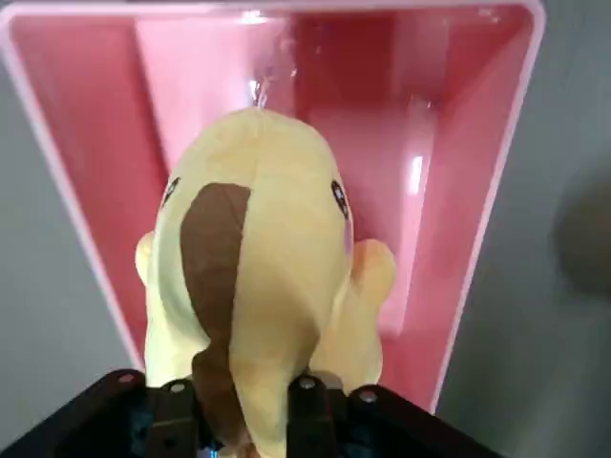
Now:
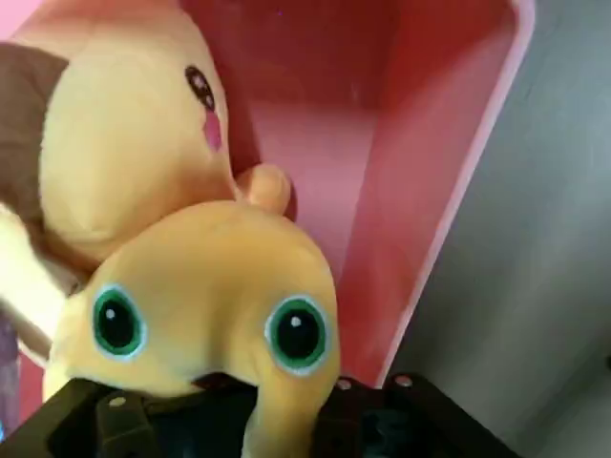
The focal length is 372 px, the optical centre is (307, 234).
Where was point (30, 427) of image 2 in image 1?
on the gripper
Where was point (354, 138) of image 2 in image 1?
[421, 129]
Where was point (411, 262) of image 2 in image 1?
[476, 206]
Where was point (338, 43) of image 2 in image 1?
[404, 57]
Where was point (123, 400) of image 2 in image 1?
on the gripper
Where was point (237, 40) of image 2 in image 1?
[329, 64]
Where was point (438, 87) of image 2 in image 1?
[485, 74]
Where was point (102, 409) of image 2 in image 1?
on the gripper
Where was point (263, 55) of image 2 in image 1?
[348, 73]
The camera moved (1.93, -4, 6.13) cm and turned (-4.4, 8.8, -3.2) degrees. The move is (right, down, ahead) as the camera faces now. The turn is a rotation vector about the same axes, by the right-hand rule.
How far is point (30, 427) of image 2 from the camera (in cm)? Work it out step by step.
In image 1: it moves with the camera, so can't triangulate
Depth by eye ≈ 8.4 cm
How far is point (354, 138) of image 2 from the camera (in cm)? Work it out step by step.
In image 1: (421, 129)
Lens distortion: small
Corrected for the turn = (421, 129) rotated by (4.4, -8.8, 3.2) degrees = (369, 107)
Parallax in y = 107 - 138 = -31 px
Pixels from centre = 107 - 234 = -127 px
Depth = (focal length * move down - pixels from centre * move ahead) / parallax = (372 * (-4) - (-127) * 6.13) / (-31) = (-1488 - (-778.51)) / (-31) = -709.49 / (-31) = 22.9 cm
